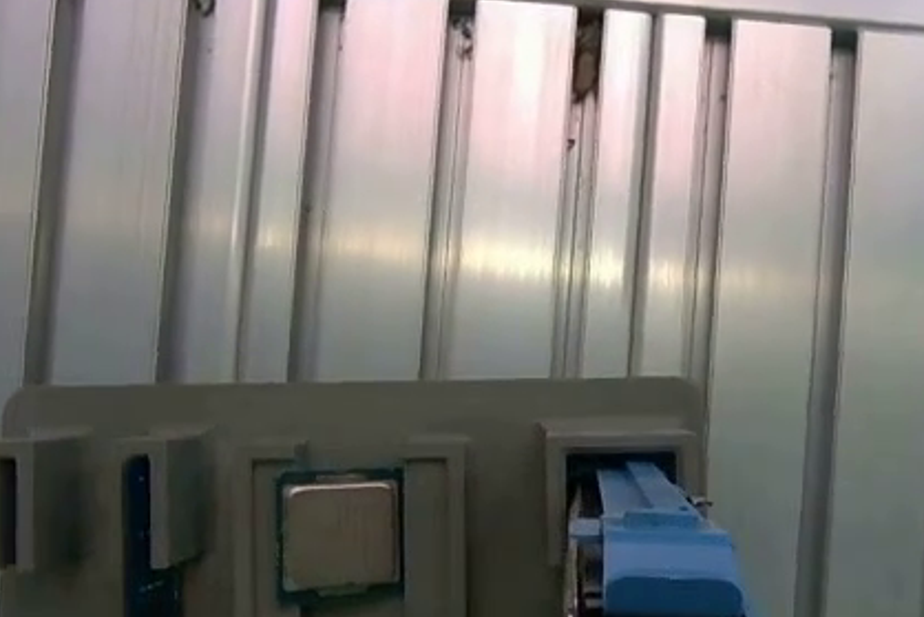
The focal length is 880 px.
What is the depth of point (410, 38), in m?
0.270
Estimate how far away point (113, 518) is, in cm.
25.0
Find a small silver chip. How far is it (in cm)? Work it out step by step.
Location: (337, 518)
Endpoints: (337, 479), (341, 592)
Apparent size = √((341 − 337)² + (592 − 479)²) = 113 px
Real size ≈ 3.2 cm
Depth = focal length × real size / apparent size = 880 × 3.2 / 113 = 24.9 cm
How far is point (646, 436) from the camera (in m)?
0.243
